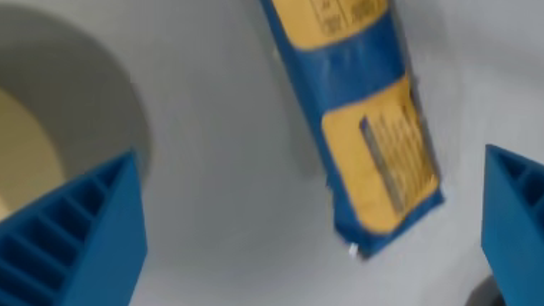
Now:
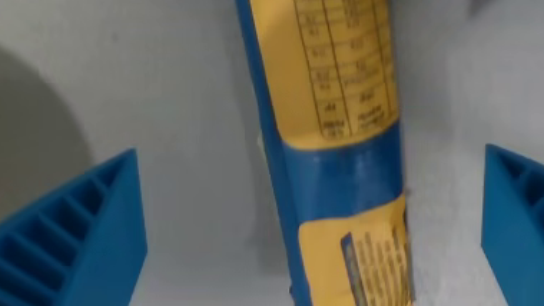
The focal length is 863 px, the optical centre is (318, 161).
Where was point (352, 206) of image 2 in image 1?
[363, 92]
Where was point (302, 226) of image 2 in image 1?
[324, 118]
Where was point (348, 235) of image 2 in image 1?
[364, 118]
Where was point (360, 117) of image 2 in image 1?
[352, 10]
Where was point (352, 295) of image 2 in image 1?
[379, 173]
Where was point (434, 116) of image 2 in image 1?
[425, 7]
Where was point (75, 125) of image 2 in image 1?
[120, 70]
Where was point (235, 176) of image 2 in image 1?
[263, 92]
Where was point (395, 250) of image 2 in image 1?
[409, 128]
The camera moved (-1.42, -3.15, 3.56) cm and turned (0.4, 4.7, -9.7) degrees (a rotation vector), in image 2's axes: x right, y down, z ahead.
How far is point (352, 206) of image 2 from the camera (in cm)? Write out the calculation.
Same point in image 1: (363, 92)
Lens distortion: small
Without the rotation = (363, 92) rotated by (-0.4, -4.7, 9.7) degrees = (303, 101)
Shift in y = 101 - 206 = -105 px
Pixels from centre = 101 - 161 = -60 px
Depth = (focal length * move down - pixels from centre * move ahead) / shift = (863 * (-3.15) - (-60) * 3.56) / (-105) = (-2718.45 - (-213.6)) / (-105) = -2504.85 / (-105) = 23.9 cm
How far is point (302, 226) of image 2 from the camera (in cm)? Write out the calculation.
Same point in image 1: (324, 118)
Lens distortion: small
Without the rotation = (324, 118) rotated by (-0.4, -4.7, 9.7) degrees = (260, 120)
Shift in y = 120 - 226 = -106 px
Pixels from centre = 120 - 161 = -41 px
Depth = (focal length * move down - pixels from centre * move ahead) / shift = (863 * (-3.15) - (-41) * 3.56) / (-106) = (-2718.45 - (-145.96)) / (-106) = -2572.49 / (-106) = 24.3 cm
